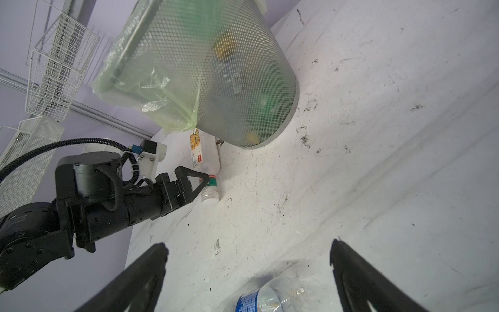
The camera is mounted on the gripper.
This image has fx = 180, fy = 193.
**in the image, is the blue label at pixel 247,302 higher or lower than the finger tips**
In the image, the blue label at pixel 247,302 appears lower than the finger tips.

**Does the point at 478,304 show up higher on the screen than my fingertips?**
No.

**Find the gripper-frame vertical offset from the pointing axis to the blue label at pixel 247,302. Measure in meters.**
It's 0.20 m down.

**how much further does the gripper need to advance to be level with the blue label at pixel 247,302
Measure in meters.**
Looks like 0.07 m.

